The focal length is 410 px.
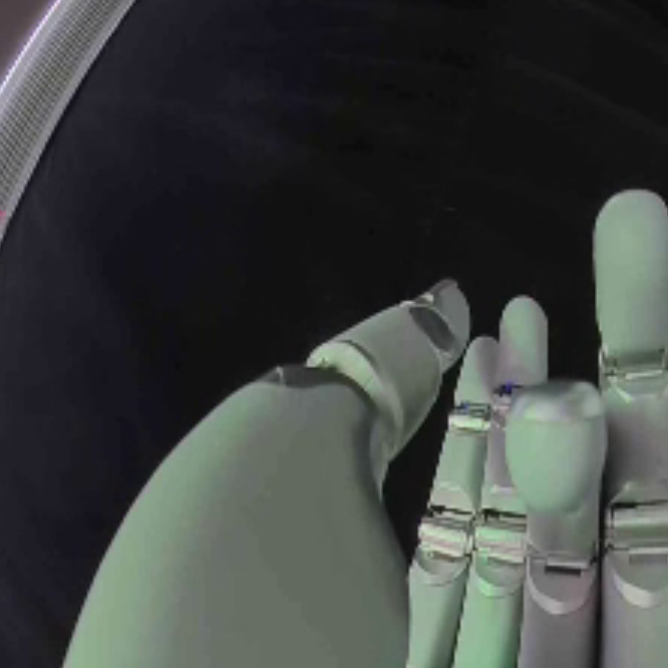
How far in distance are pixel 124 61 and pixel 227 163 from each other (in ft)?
2.335

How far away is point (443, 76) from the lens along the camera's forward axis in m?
0.698

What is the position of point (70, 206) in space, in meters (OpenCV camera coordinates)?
(-0.724, -0.313, 1.026)

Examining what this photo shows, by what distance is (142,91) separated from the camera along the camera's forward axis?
1055 mm

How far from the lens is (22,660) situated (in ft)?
2.277

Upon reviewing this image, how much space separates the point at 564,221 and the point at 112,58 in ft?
4.620

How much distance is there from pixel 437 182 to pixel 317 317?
0.256m

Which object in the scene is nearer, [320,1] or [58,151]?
[320,1]

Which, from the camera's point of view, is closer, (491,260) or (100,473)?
(491,260)

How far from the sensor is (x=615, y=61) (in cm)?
58.6

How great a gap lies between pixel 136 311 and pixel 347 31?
2.080 ft

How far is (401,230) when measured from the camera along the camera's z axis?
2.086ft

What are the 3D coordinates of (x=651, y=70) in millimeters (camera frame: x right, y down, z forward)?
(545, -418, 570)

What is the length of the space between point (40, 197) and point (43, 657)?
3.434ft

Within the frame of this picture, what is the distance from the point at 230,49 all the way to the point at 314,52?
25.8 cm

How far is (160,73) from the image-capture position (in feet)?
3.441

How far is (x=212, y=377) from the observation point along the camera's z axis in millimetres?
692

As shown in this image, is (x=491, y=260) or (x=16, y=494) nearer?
(x=491, y=260)

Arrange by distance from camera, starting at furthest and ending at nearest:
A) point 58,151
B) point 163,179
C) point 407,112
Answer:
point 58,151, point 163,179, point 407,112

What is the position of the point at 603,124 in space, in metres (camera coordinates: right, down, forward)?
(0.416, -0.292, 0.559)

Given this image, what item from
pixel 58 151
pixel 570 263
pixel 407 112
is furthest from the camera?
pixel 58 151

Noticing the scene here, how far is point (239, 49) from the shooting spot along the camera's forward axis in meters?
0.944

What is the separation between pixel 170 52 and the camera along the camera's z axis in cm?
106.9
